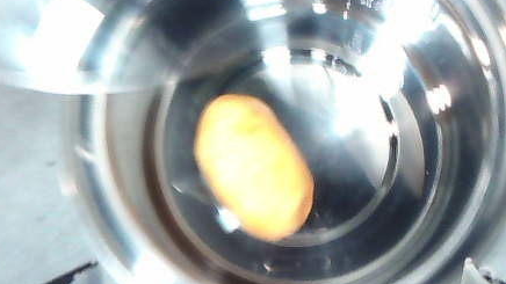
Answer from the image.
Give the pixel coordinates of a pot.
(494, 177)
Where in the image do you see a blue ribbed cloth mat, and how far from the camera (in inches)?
I can't find the blue ribbed cloth mat in this picture.
